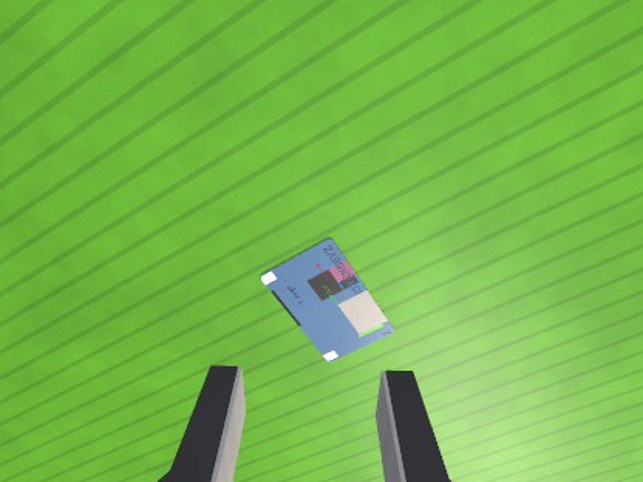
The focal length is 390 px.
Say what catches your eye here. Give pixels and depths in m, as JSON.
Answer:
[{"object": "card", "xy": [328, 300], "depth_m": 0.261}]

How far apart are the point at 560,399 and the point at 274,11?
1.077 feet

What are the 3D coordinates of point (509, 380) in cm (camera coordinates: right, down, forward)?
(13.7, 10.2, 29.7)

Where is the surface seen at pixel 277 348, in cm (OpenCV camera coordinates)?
(-3.2, 7.5, 28.1)

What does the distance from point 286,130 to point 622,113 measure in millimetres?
176

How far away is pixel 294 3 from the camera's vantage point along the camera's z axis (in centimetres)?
18.1

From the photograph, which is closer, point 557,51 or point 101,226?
point 557,51

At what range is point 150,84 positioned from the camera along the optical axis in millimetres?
197

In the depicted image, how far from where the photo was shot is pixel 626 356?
11.25 inches

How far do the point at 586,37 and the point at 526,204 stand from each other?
0.088m

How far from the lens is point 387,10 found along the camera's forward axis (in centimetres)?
18.3

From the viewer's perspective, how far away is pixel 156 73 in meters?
0.194

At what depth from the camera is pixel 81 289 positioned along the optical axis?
256 mm

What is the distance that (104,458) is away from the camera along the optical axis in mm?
338

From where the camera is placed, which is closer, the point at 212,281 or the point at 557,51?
the point at 557,51

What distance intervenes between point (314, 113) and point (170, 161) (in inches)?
3.34

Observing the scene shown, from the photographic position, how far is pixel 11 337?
10.84 inches
